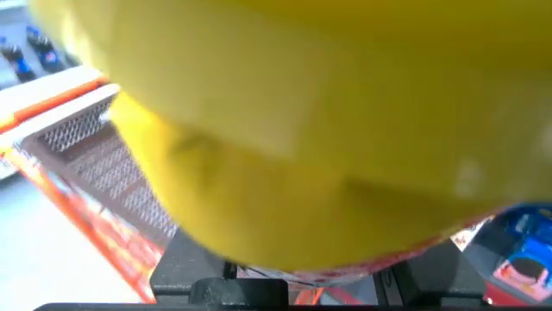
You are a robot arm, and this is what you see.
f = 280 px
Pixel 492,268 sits 74.6 cm from the camera.
